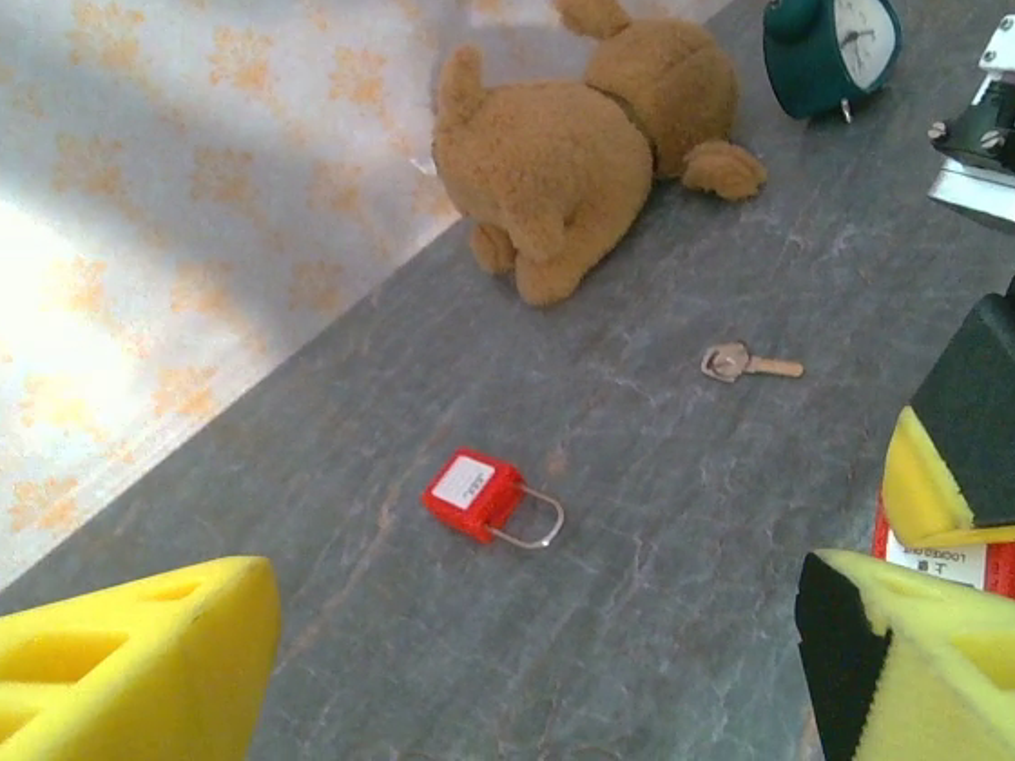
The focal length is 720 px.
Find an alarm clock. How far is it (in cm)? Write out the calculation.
Location: (831, 28)
Edges: (773, 0), (877, 90)
Size in the image = √((877 - 773)² + (90 - 0)²) = 138 px
Real size ≈ 9.2 cm
Depth = focal length × real size / size in the image = 720 × 9.2 / 138 = 48.0 cm
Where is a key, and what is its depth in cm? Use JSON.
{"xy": [749, 365], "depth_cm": 36.7}
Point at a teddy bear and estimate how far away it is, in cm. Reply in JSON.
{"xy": [564, 163], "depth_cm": 45.1}
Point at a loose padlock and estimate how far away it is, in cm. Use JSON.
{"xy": [473, 495], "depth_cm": 36.8}
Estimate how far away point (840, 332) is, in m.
0.35
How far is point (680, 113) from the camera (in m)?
0.50
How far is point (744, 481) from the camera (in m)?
0.32
